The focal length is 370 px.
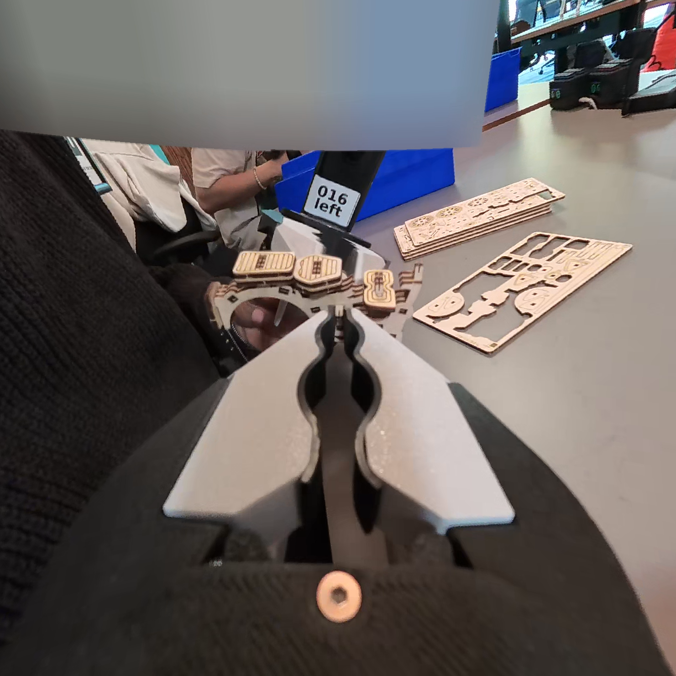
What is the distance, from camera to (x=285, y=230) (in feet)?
0.663

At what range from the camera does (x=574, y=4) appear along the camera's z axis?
242.6 centimetres

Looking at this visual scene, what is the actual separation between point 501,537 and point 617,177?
503 millimetres

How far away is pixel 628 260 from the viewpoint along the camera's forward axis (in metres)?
0.294

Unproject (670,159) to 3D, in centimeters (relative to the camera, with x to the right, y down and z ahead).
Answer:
(36.6, -19.6, 40.5)

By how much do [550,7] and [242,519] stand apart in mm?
6470

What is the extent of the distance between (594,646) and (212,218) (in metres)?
1.737

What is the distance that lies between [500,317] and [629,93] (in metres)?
0.605

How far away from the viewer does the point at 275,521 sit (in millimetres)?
69

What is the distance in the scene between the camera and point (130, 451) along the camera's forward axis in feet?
0.572

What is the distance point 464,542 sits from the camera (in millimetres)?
60

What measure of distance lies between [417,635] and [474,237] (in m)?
0.427

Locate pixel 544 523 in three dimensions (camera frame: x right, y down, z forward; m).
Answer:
(0.035, 0.032, 0.062)

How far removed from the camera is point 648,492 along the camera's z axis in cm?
16.2

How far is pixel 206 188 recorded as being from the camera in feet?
4.161

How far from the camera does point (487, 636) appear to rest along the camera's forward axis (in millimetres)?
46

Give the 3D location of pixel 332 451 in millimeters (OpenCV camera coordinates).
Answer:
(-3, 76, 245)

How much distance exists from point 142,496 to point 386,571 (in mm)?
45
